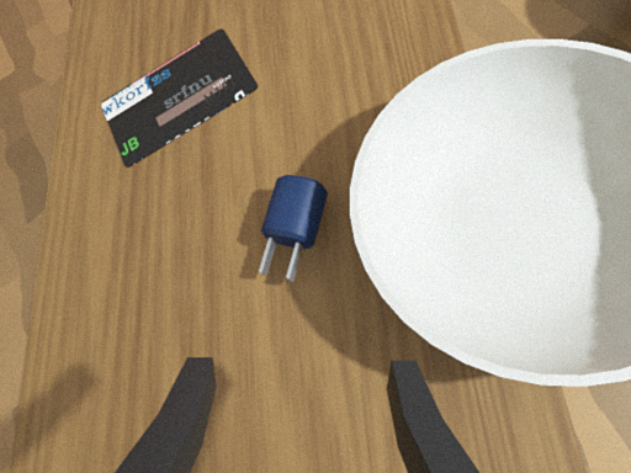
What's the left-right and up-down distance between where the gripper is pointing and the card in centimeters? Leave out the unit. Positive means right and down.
[-7, -3]
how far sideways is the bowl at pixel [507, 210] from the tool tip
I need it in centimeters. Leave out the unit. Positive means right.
8
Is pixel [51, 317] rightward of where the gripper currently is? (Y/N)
N
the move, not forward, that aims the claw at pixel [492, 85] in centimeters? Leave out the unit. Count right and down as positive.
[8, -4]
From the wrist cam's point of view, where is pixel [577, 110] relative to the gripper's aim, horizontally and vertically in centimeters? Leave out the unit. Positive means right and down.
[11, -4]
